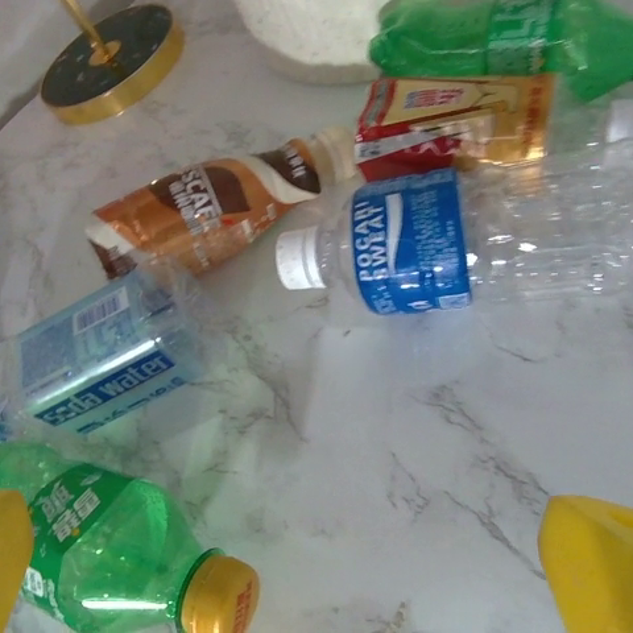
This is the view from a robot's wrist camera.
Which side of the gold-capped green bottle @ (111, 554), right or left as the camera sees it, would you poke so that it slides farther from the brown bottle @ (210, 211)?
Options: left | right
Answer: right
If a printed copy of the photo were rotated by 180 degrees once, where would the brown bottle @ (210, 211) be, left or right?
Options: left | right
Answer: right
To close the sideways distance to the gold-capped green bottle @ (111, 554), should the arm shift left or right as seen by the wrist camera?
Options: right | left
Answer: left
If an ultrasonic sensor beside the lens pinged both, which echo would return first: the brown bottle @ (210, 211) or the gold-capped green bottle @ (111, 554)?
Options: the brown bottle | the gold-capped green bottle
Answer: the gold-capped green bottle
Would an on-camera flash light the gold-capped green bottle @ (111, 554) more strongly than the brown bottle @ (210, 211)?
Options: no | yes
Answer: yes
